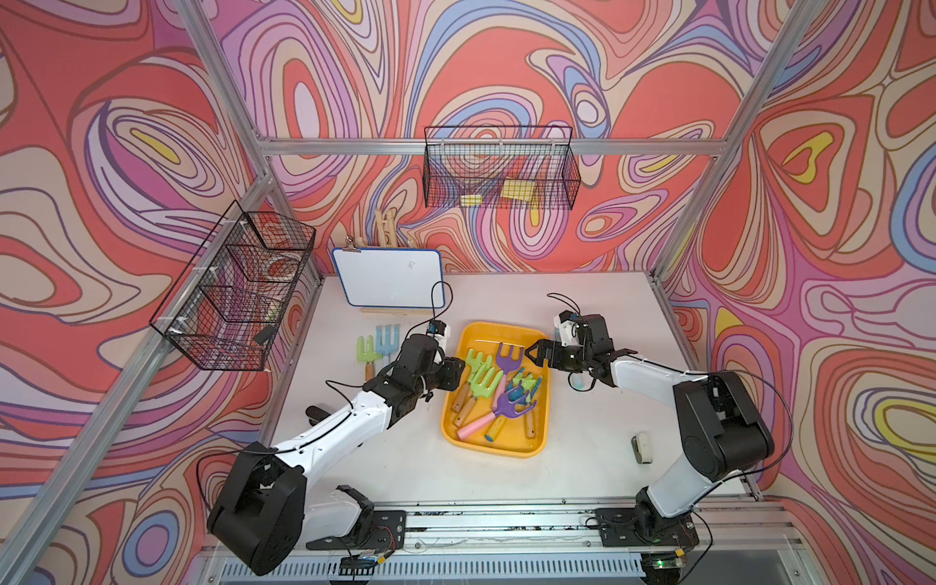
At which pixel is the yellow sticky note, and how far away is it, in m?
(518, 189), 0.912 m
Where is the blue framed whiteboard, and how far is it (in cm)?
(414, 272), 98.8 cm
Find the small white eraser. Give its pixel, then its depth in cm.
(642, 445), 82.7 cm
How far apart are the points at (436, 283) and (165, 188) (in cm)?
52.9
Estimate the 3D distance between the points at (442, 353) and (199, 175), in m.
0.624
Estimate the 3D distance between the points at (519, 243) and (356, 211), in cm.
52.3
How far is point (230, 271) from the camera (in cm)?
78.3
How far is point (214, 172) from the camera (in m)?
0.781
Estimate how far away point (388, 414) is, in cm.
57.8
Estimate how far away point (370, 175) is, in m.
0.996
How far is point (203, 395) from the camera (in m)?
0.751
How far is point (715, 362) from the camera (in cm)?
98.5
